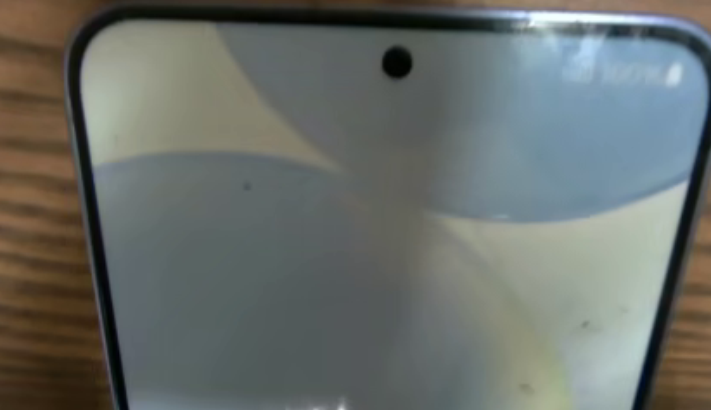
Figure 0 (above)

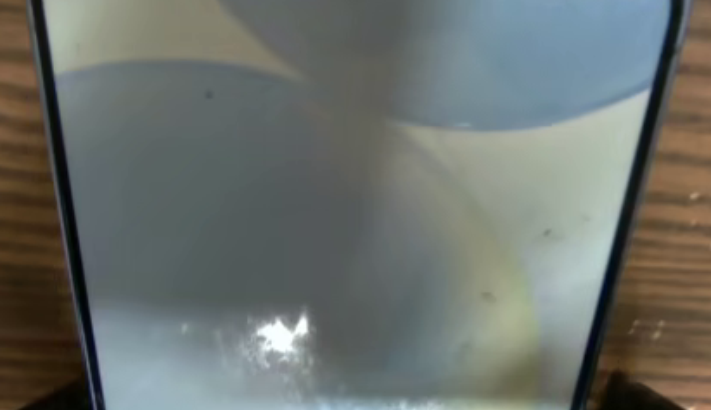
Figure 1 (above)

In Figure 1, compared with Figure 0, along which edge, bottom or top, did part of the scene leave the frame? top
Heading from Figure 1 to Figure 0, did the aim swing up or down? up
